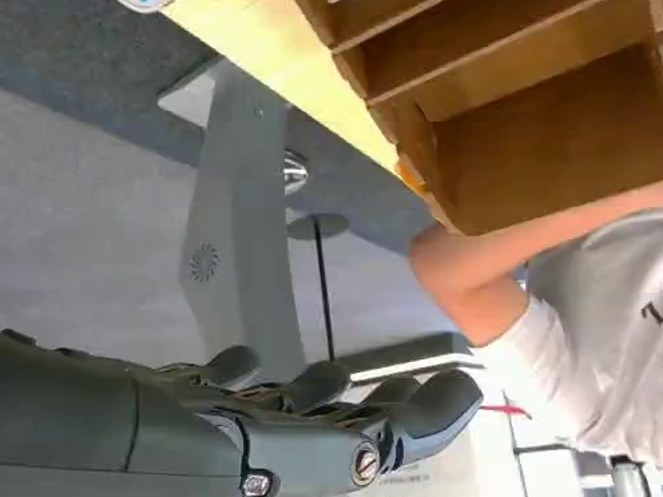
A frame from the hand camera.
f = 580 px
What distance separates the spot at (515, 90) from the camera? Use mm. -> approximately 276 millimeters
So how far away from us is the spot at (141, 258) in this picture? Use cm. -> approximately 276 centimeters
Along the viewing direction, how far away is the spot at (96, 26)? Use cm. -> approximately 132 centimeters
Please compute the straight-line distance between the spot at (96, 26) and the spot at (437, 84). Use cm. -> approximately 128 centimeters
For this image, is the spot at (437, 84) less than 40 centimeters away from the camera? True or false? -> true
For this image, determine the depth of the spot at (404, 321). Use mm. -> approximately 4769 millimeters
